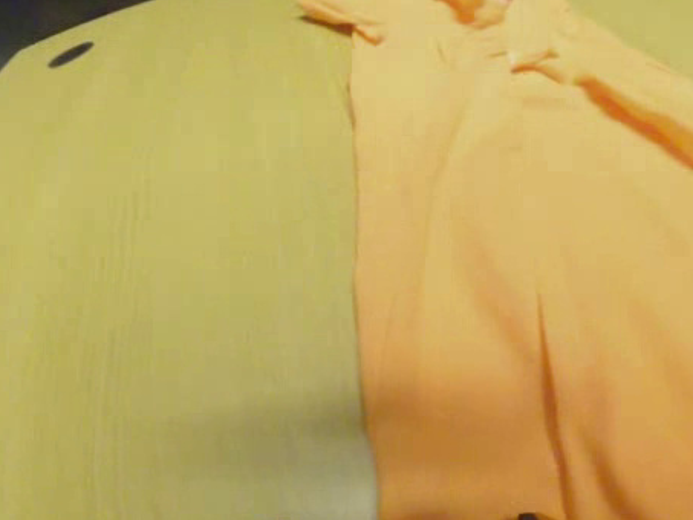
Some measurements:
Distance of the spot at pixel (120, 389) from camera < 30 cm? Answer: Yes.
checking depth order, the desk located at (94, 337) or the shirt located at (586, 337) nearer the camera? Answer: The shirt.
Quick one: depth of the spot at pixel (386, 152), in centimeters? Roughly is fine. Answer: 26 cm.
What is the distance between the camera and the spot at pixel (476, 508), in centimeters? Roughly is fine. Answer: 14 cm.
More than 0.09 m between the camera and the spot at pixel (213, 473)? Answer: Yes.
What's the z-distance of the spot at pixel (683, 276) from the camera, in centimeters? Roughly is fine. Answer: 18 cm.
